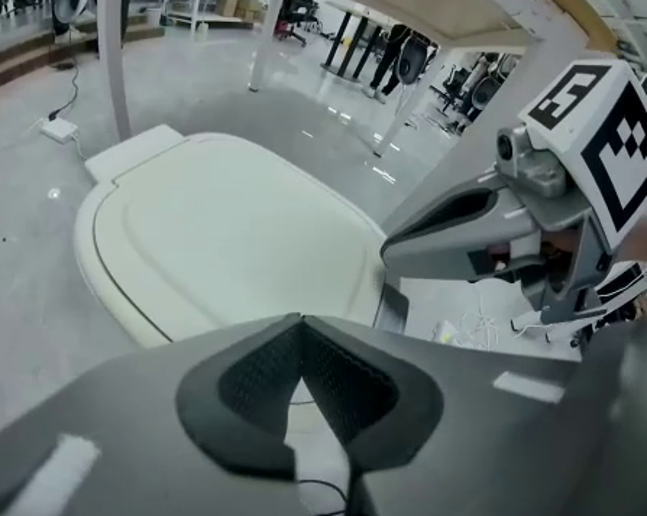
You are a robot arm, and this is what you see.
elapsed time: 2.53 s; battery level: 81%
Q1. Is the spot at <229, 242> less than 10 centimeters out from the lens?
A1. Nope.

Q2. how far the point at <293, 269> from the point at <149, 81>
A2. Roughly 148 centimeters.

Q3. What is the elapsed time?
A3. 2.53 s

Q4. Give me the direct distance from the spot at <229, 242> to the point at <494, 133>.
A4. Roughly 37 centimeters.

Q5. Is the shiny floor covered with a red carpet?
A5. No, it's bare and grey.

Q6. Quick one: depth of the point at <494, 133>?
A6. Roughly 25 centimeters.

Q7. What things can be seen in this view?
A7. There is a white toilet-like seat with its lid down, two grey gripper devices, a cube with black-and-white markers, table legs, cables and a person's legs in the background.

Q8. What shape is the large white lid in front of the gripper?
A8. It is a rounded oval with one flatter end.

